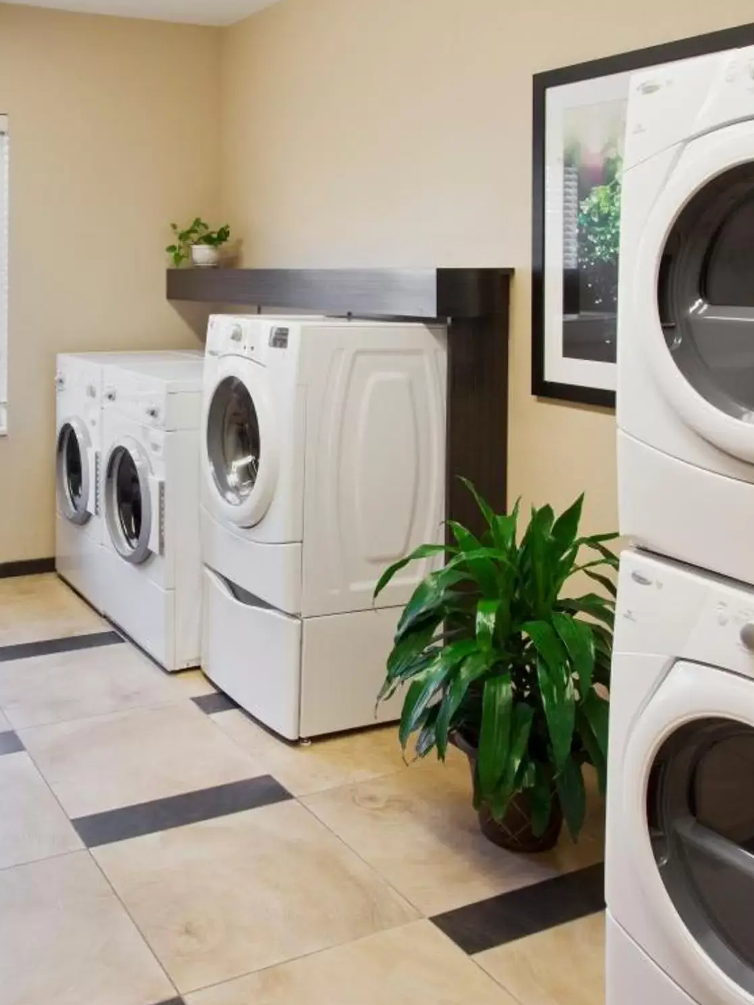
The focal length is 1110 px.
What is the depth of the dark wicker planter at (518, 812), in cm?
265.0
